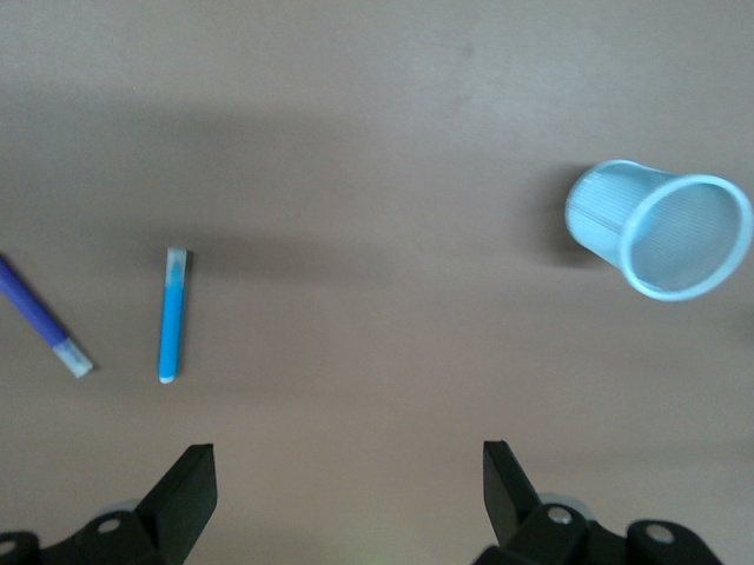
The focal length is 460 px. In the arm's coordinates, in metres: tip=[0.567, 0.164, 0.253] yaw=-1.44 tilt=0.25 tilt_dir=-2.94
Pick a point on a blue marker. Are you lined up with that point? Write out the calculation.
Blue marker: at (177, 256)
Where the gripper would land: (358, 249)
Offset right in the picture ≈ -0.158 m
Offset up in the picture ≈ -0.001 m
Picture right, in the arm's axes = (cos(yaw), sin(yaw)) = (cos(-1.44), sin(-1.44)) = (0.130, -0.991)
Picture up, in the arm's axes = (-sin(yaw), cos(yaw)) = (0.991, 0.130)
Move = offset right × picture right + offset up × picture up = -0.158 × (0.130, -0.991) + (-0.001) × (0.991, 0.130) = (-0.022, 0.156) m
Target = tip + move = (0.567, 0.164) + (-0.022, 0.156) = (0.545, 0.320) m
Length of the move = √((-0.022)² + 0.156²) = 0.158 m
Lined up (within 0.02 m)? 0.158 ≥ 0.02, so no
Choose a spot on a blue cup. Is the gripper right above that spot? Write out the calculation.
Blue cup: at (674, 232)
Where the gripper would land: (358, 249)
Offset right in the picture ≈ 0.260 m
Offset up in the picture ≈ 0.020 m
Picture right, in the arm's axes = (cos(yaw), sin(yaw)) = (cos(-1.44), sin(-1.44)) = (0.130, -0.991)
Picture up, in the arm's axes = (-sin(yaw), cos(yaw)) = (0.991, 0.130)
Move = offset right × picture right + offset up × picture up = 0.260 × (0.130, -0.991) + 0.020 × (0.991, 0.130) = (0.054, -0.255) m
Target = tip + move = (0.567, 0.164) + (0.054, -0.255) = (0.621, -0.091) m
Length of the move = √(0.054² + (-0.255)²) = 0.261 m
Lined up (within 0.02 m)? 0.261 ≥ 0.02, so no
